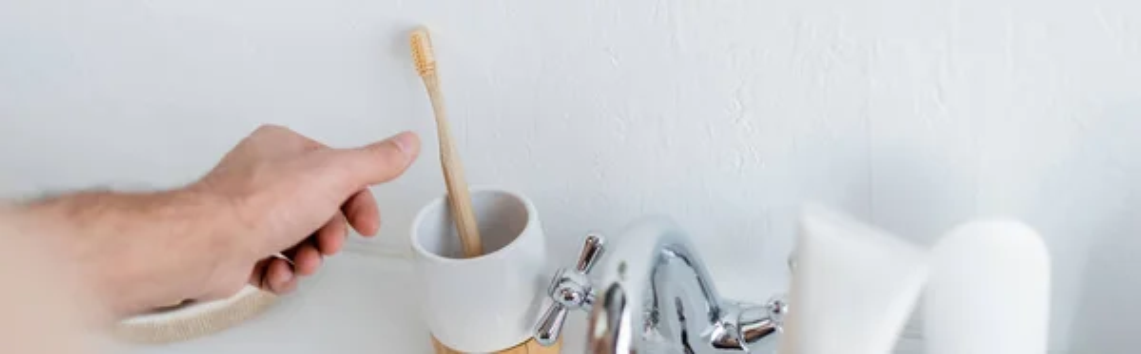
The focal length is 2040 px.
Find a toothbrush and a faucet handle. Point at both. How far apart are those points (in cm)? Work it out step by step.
Toothbrush: at (447, 147), depth ≈ 114.7 cm
Faucet handle: at (569, 292), depth ≈ 109.2 cm
Difference across the image ≈ 10.4 cm
Depth difference = 114.7 - 109.2 = 5.5 cm
Total distance = √(difference across the image² + depth difference²) = √(10.4² + 5.5²) = 11.8 cm
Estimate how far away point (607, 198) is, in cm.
120.6
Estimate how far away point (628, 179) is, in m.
1.19
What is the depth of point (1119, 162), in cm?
107.0
